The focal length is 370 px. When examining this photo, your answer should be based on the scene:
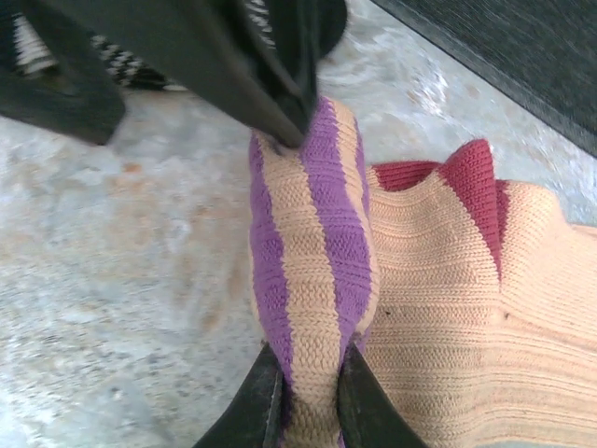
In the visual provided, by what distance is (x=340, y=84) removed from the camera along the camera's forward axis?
153mm

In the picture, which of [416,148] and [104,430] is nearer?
[104,430]

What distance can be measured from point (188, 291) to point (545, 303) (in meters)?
0.11

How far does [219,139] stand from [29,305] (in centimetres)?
7.5

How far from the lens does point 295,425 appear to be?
7.3 centimetres

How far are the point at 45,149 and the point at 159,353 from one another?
0.238 feet

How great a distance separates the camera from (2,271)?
9.7 cm

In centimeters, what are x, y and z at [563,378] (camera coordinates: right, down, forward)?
(8.2, 4.8, 11.3)

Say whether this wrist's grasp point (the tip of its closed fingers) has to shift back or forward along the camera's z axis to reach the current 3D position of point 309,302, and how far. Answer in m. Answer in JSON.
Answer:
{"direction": "back", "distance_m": 0.020}

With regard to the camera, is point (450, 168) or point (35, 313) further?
point (450, 168)

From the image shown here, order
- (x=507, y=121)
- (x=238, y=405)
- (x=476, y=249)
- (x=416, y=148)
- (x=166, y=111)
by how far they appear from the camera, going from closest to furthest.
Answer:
(x=238, y=405), (x=476, y=249), (x=166, y=111), (x=416, y=148), (x=507, y=121)

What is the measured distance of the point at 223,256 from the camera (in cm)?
11.4

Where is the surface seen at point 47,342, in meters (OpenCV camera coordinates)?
(-0.066, 0.031, 0.094)

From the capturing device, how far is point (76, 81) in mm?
94

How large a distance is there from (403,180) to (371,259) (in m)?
0.06

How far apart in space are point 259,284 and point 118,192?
62mm

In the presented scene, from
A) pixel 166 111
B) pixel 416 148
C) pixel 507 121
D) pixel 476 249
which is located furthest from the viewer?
pixel 507 121

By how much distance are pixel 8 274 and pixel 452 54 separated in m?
0.20

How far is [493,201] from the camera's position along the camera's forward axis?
0.363 ft

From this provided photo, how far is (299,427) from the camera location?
73mm

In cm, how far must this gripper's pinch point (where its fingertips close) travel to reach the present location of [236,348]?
2.3

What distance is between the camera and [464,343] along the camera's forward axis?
0.10m

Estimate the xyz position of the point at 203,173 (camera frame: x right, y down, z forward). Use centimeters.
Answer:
(-3.3, -1.7, 12.3)

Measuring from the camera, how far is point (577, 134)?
6.88 inches

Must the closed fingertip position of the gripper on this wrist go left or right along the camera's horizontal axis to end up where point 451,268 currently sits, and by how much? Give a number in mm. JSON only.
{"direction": "right", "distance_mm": 41}

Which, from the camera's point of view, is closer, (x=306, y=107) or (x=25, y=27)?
(x=306, y=107)

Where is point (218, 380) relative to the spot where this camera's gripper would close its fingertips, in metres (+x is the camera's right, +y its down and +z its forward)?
(-0.025, 0.008, 0.006)
